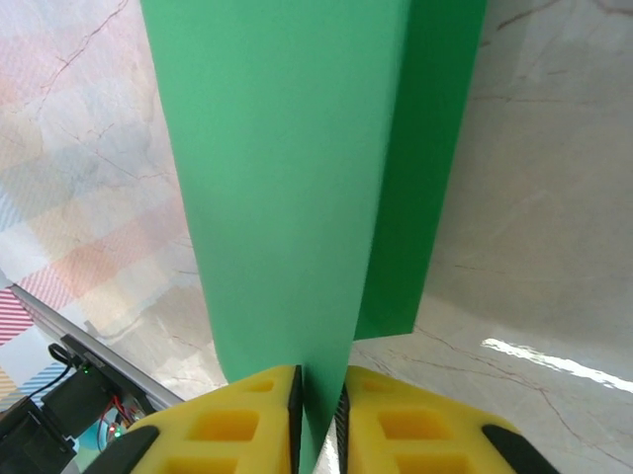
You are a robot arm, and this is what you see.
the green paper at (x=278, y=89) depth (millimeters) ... 79
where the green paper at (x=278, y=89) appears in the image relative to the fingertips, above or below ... above
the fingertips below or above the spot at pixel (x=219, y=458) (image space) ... above
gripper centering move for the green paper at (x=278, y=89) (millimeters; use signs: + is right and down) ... [-8, -65]
